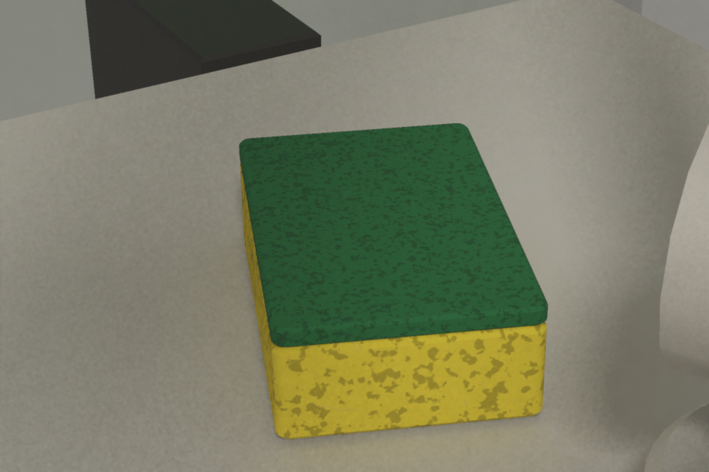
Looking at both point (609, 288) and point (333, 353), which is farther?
point (609, 288)

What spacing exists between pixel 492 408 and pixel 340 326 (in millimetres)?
51

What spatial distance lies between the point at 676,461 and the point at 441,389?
8.2 centimetres

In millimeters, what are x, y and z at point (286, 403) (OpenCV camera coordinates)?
(-18, 45, 434)

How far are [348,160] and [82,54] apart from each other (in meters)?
2.05

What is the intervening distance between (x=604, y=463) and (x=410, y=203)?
0.10 meters

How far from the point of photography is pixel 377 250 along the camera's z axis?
0.46m

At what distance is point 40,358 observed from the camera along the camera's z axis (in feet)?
1.57

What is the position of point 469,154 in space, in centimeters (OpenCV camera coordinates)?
(3.6, -2.5, 50.8)

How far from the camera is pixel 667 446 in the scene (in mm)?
381

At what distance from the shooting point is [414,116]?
0.62 meters

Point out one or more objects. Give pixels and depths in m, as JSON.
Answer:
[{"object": "sponge", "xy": [388, 282], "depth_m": 0.442}]

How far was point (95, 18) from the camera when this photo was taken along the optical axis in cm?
175.1

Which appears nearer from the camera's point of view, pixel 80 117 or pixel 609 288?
pixel 609 288

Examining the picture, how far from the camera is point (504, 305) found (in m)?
0.43

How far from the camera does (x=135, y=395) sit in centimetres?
46.1

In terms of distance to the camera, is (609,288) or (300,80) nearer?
(609,288)

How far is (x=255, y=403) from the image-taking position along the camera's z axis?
45.7cm
